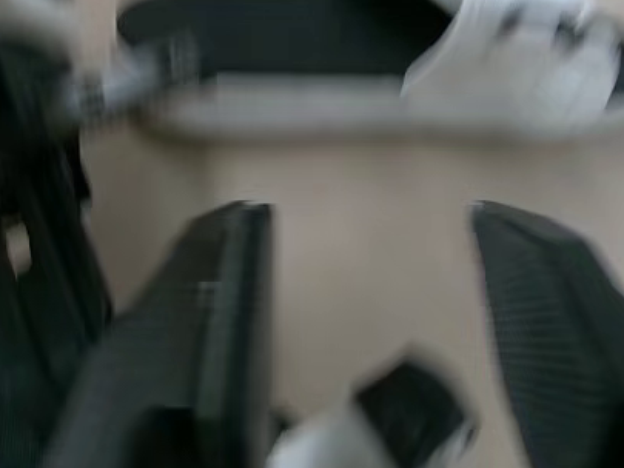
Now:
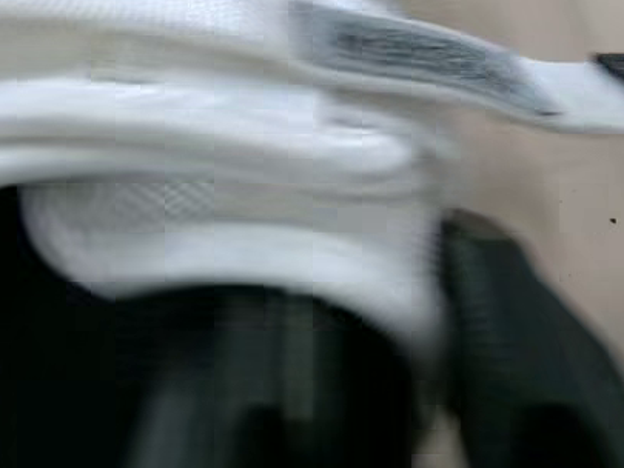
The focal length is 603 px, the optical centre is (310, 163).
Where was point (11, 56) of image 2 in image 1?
out of view
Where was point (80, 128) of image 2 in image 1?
out of view
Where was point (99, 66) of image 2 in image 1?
out of view
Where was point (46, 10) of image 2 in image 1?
out of view
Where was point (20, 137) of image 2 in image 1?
out of view
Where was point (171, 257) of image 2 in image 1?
out of view
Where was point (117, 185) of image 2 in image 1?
out of view
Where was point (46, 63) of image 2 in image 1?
out of view
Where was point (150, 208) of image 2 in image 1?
out of view
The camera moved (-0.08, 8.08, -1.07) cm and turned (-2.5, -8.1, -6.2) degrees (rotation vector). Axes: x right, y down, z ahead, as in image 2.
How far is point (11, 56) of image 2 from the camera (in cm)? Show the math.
In image 1: out of view, so can't triangulate
Depth by eye ~ 6.9 cm
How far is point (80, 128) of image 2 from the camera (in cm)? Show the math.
In image 1: out of view, so can't triangulate
Depth by eye ~ 6.4 cm
